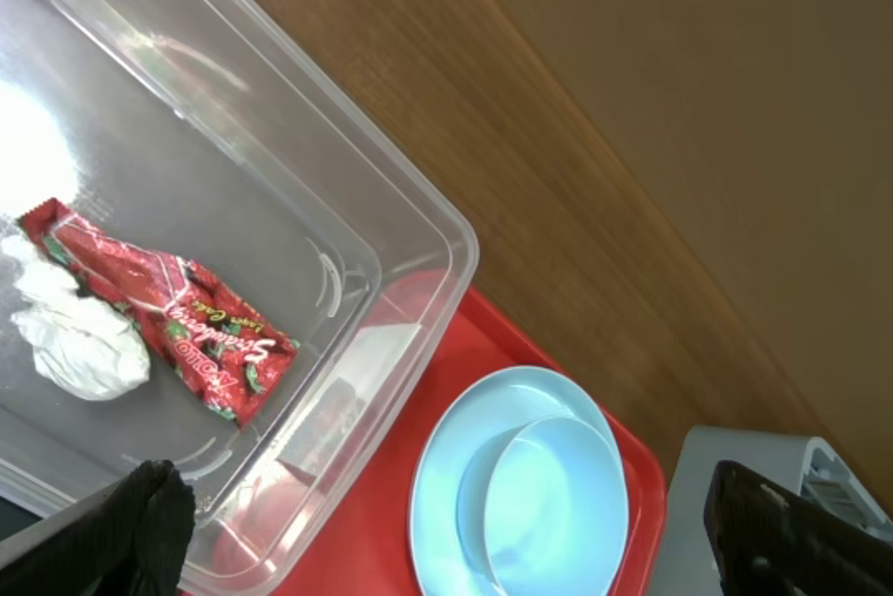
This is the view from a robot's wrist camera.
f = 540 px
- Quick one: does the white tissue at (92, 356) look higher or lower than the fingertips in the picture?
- Higher.
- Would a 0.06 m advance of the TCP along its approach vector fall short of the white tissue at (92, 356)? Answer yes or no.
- Yes.
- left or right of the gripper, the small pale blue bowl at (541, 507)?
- Right.
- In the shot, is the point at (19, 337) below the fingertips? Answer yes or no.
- No.
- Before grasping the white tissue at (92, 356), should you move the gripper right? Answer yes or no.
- No.
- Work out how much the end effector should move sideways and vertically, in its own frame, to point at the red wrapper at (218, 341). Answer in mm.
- Left by 117 mm, then down by 67 mm.
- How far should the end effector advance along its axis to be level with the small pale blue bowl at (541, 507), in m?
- Roughly 0.21 m.
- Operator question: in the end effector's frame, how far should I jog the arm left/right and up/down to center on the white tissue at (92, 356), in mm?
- Left by 149 mm, then down by 48 mm.
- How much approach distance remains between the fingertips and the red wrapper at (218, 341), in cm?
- Roughly 16 cm.
